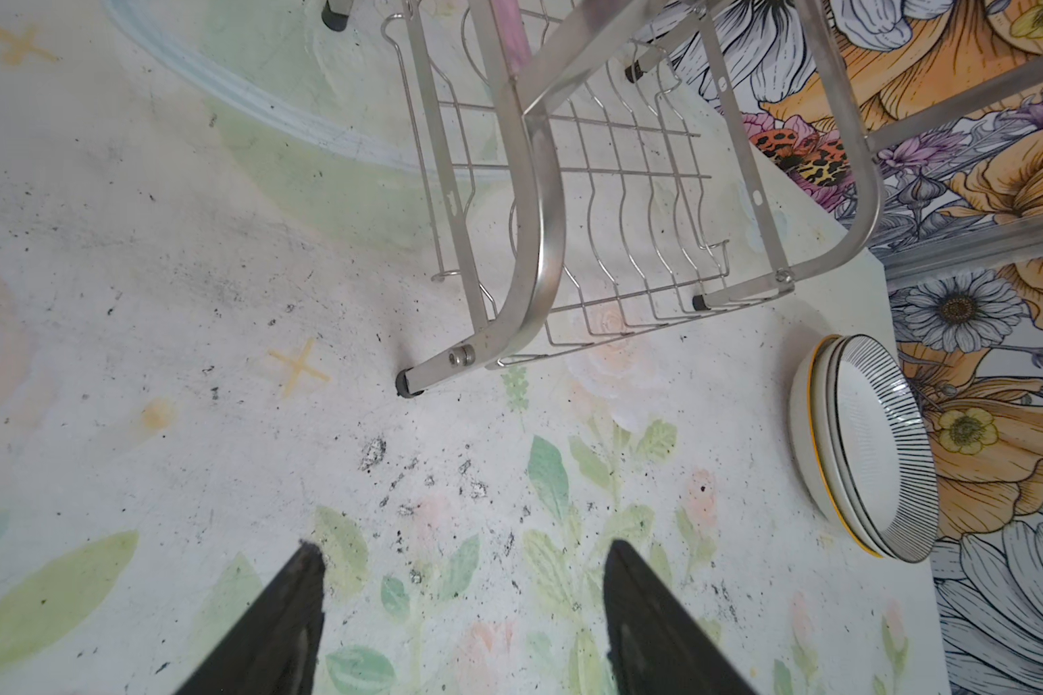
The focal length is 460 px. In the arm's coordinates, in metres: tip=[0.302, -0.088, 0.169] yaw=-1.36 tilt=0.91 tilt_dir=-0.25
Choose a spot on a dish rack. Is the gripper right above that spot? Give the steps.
Dish rack: pixel (611, 269)
Spot straight below the gripper: (302, 517)
Error right in the picture ≈ 0.232 m
Error up in the picture ≈ 0.170 m
Picture right, in the arm's axes = (cos(yaw), sin(yaw)) = (cos(-1.36), sin(-1.36)) = (0.209, -0.978)
Picture up, in the arm's axes = (-sin(yaw), cos(yaw)) = (0.978, 0.209)
Move = error right * picture right + error up * picture up = 0.232 * (0.209, -0.978) + 0.170 * (0.978, 0.209) = (0.215, -0.191) m
Goal = tip + move = (0.302, -0.088) + (0.215, -0.191) = (0.517, -0.279) m
Distance to move = sqrt(0.215^2 + (-0.191)^2) = 0.288 m
Lined up (within 0.02 m)? 0.288 >= 0.02, so no
